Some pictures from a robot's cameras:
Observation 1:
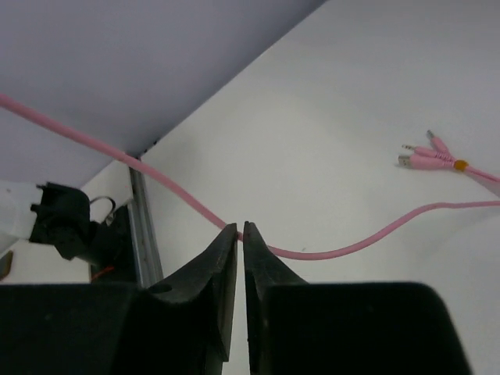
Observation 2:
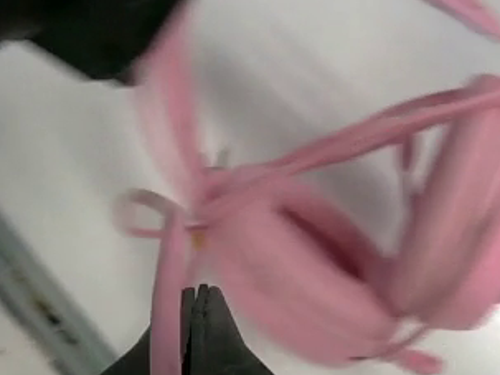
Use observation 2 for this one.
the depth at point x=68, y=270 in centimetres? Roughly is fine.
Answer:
The depth is 41 cm.
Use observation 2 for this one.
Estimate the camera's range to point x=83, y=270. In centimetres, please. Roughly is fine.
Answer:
It's about 41 cm away.
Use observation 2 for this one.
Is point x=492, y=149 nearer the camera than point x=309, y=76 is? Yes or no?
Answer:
Yes.
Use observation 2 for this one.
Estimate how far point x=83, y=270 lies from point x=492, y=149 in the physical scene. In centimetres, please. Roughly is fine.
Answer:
Roughly 26 cm.
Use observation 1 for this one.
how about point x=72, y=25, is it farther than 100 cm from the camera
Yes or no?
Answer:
No.
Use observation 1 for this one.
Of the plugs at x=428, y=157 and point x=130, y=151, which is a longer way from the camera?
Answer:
Point x=130, y=151 sits farther back.
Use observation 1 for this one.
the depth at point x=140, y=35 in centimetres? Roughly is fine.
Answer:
Point x=140, y=35 sits about 60 cm away.
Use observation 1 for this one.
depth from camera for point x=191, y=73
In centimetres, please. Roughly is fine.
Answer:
Roughly 67 cm from the viewpoint.
